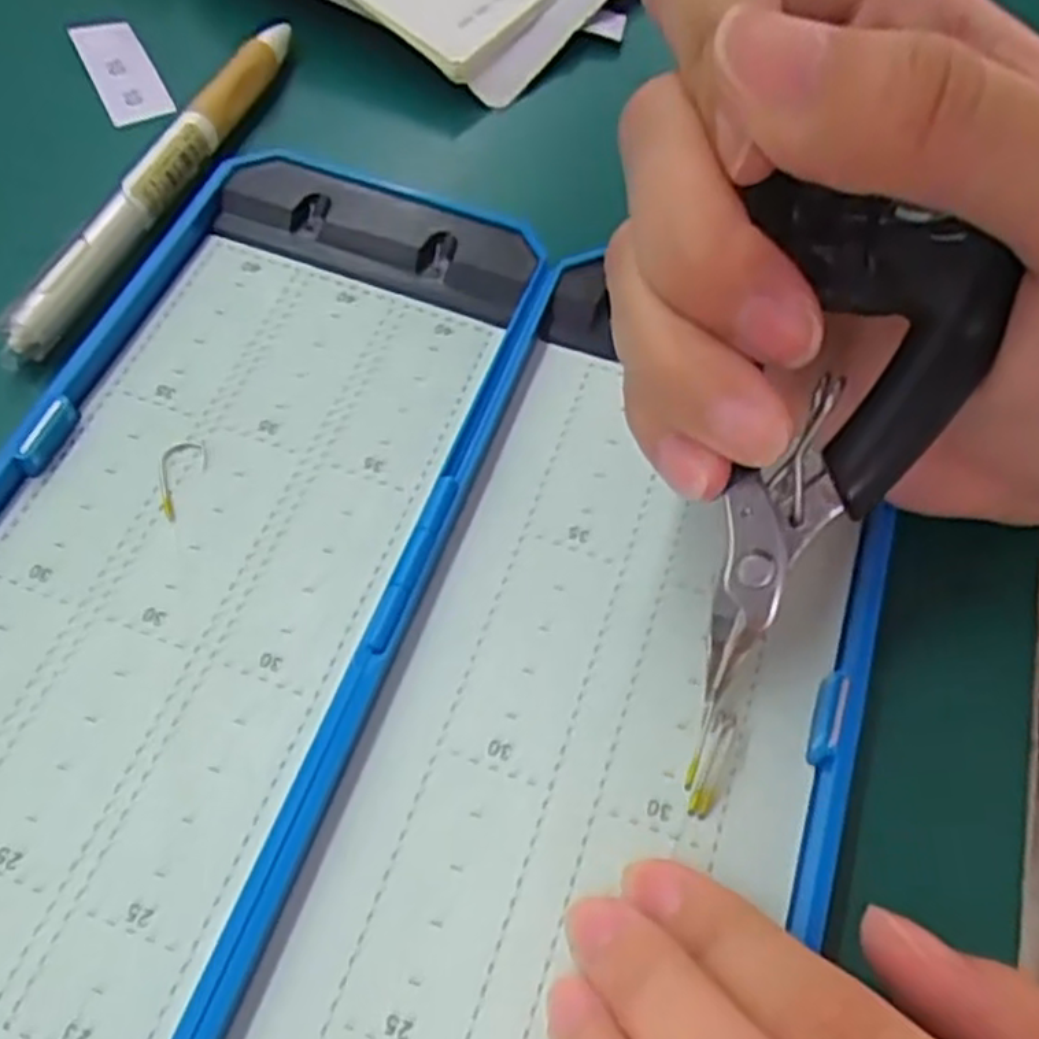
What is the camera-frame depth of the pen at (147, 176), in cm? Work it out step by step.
Opposite edges: (287, 23), (8, 358)
Real size across the line of sight ≈ 11.3 cm
Size in the image = √((287 - 8)² + (358 - 23)²) = 436 px
Focal length ≈ 910 px
Distance = focal length · real size / size in the image = 910 · 11.3 / 436 = 23.6 cm
